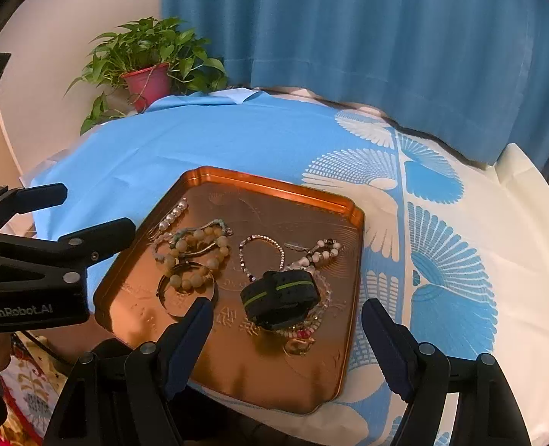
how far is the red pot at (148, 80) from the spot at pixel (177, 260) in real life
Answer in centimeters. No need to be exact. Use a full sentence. The straight-line distance between the spot at pixel (177, 260) and the red pot at (148, 80) is 54 cm.
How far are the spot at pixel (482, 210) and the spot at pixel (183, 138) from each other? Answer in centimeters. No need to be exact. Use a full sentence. A string stretched from the spot at pixel (482, 210) to the spot at pixel (183, 138) would measure 62 cm.
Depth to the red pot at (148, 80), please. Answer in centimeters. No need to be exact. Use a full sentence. Measured from the camera, the red pot at (148, 80) is 47 cm away.
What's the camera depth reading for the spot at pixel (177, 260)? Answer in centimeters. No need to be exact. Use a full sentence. The camera is separated from the spot at pixel (177, 260) by 23 cm.
